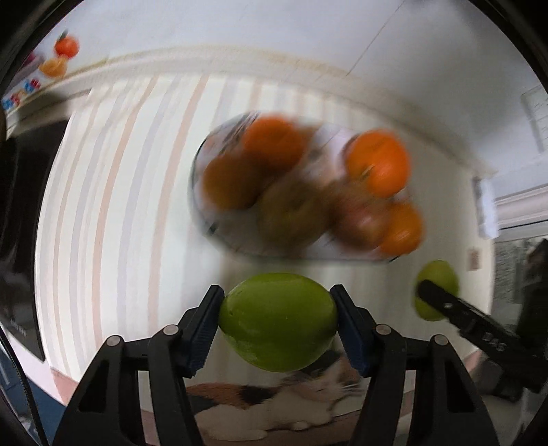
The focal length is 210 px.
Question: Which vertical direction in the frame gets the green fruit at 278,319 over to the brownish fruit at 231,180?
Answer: up

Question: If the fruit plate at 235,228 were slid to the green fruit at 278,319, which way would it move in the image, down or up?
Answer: down

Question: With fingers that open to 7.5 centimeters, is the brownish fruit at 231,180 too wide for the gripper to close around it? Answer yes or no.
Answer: no

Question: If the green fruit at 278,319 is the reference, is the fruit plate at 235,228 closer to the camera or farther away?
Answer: farther

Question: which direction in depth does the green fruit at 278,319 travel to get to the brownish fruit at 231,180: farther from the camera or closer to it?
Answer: farther

